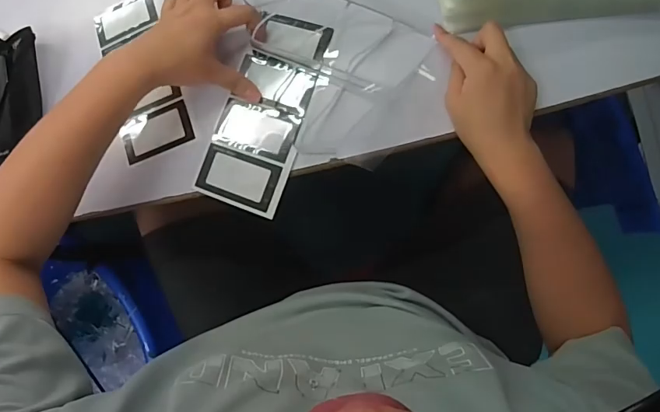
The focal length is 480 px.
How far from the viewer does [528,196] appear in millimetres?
424

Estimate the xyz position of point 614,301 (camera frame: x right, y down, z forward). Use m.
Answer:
(0.305, 0.107, 0.434)

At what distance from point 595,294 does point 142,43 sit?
0.502 metres

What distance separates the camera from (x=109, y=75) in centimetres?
38.6

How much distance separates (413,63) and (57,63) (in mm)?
429

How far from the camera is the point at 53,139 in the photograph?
362 millimetres

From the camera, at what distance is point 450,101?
1.462ft

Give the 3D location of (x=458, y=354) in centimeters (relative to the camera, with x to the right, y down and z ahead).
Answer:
(11.2, 12.5, 38.1)

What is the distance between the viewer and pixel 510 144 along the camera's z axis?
42.6 centimetres

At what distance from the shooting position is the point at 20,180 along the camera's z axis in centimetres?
34.6

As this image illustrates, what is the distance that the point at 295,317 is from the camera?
1.542ft

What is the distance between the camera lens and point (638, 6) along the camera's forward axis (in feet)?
1.473

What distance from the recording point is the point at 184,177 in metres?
0.485

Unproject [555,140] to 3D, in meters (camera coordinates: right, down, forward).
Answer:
(0.352, -0.086, 0.676)
